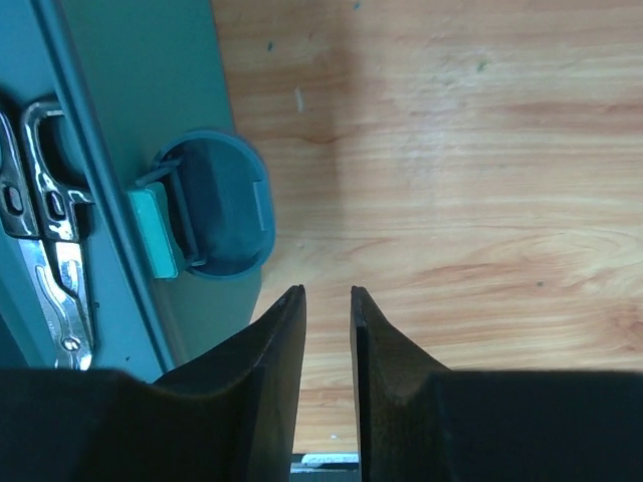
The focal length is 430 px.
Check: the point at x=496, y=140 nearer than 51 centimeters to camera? Yes
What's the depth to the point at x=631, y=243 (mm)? 241
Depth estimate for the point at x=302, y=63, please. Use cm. 21.3
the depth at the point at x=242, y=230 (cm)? 17.4
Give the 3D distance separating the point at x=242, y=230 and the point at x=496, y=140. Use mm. 141
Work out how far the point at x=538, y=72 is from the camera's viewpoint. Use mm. 205
